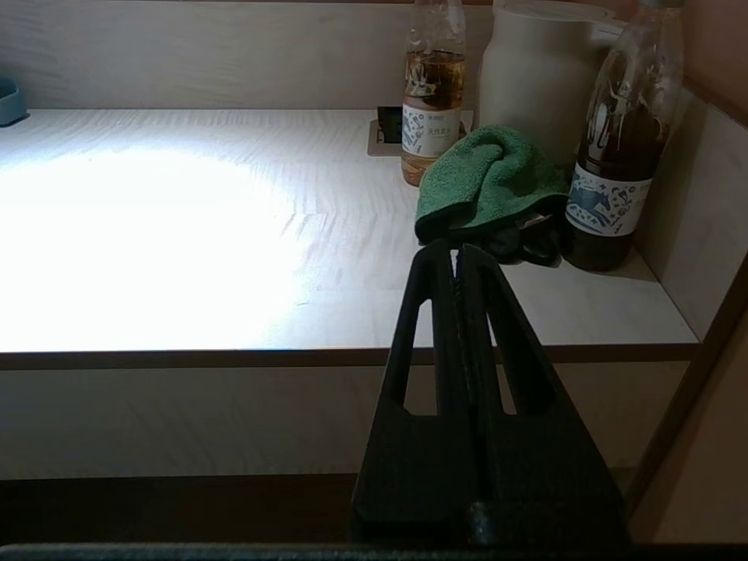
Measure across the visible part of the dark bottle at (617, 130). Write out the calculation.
Real span: about 6.0 cm
Edges: (587, 122), (664, 143)
Span in pixels = sqrt((664 - 587)^2 + (143 - 122)^2) = 80 px
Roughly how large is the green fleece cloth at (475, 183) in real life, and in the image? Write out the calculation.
Real span: about 13.6 cm
Edges: (419, 202), (548, 160)
Span in pixels = sqrt((548 - 419)^2 + (202 - 160)^2) = 136 px
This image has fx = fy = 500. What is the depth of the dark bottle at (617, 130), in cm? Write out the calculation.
Distance = focal length * real span / span in pixels = 500 * 6.0 / 80 = 37.5 cm
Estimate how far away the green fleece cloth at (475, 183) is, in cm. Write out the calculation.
Distance = focal length * real span / span in pixels = 500 * 13.6 / 136 = 50.0 cm
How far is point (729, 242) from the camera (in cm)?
35.4
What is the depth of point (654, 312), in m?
0.41
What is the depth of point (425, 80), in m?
0.52
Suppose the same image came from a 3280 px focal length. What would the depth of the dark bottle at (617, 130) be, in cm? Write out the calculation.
Distance = focal length * real span / span in pixels = 3280 * 6.0 / 80 = 246.0 cm
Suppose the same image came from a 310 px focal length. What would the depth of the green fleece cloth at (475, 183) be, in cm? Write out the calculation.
Distance = focal length * real span / span in pixels = 310 * 13.6 / 136 = 31.0 cm
